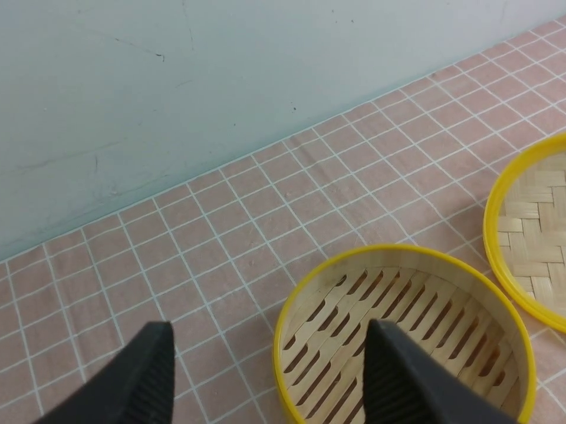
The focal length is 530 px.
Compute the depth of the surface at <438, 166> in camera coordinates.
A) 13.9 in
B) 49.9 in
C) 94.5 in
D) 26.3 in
D
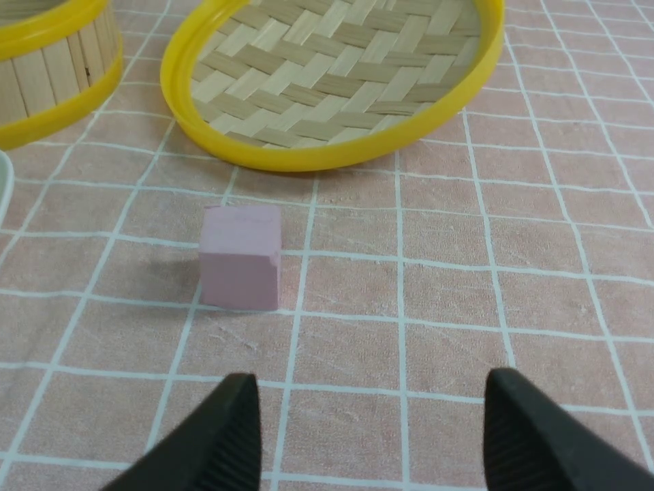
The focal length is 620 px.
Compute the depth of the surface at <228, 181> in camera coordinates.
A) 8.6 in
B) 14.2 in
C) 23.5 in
B
